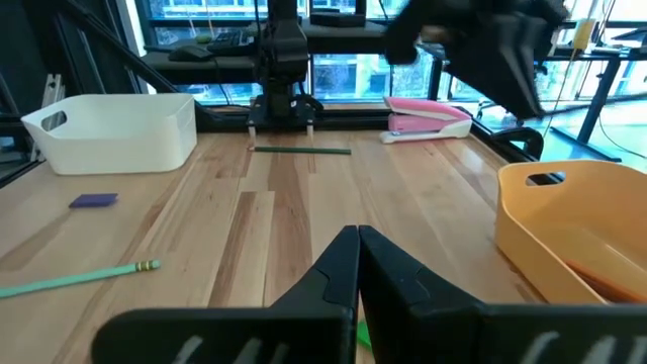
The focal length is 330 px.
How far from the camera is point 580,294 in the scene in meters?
0.23

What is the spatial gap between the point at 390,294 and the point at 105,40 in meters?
0.65

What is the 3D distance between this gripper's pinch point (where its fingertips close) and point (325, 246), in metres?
0.24

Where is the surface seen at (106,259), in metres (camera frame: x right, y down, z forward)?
(-0.217, 0.075, 0.316)

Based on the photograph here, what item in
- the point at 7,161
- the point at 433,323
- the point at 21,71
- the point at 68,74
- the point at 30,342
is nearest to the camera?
the point at 433,323

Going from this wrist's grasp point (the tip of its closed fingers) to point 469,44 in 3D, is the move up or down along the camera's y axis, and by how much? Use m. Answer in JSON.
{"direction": "up", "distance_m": 0.133}

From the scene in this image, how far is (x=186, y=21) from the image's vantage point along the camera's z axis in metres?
3.11

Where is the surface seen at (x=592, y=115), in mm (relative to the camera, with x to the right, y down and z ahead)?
(2293, -579, 2816)

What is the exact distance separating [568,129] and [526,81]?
3.55 m

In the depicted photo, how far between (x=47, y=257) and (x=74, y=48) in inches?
15.56

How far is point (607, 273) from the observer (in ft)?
1.00

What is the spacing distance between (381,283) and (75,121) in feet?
2.04

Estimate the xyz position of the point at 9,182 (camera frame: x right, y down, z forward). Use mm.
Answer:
(-437, 0, 442)

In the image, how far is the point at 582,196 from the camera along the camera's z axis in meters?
0.35

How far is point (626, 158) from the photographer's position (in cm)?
257.3

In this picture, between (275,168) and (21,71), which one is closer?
(275,168)

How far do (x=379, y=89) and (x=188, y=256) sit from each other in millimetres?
3433

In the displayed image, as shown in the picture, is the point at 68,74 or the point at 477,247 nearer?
the point at 477,247

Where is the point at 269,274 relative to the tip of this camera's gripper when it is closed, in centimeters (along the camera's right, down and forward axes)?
(-6.6, 6.7, 19.3)

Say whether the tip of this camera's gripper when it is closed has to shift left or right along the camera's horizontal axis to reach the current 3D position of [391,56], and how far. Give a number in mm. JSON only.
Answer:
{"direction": "right", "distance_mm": 41}

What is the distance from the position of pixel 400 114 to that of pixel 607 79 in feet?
10.10

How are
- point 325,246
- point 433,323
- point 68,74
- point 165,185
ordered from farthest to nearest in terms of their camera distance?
point 68,74 > point 165,185 > point 325,246 > point 433,323

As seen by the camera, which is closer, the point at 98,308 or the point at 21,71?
the point at 98,308

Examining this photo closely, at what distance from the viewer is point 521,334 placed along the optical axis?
35mm

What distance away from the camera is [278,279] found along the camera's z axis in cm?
29.8

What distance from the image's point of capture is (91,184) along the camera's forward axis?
44.2cm

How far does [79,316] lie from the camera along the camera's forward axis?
25.7 cm
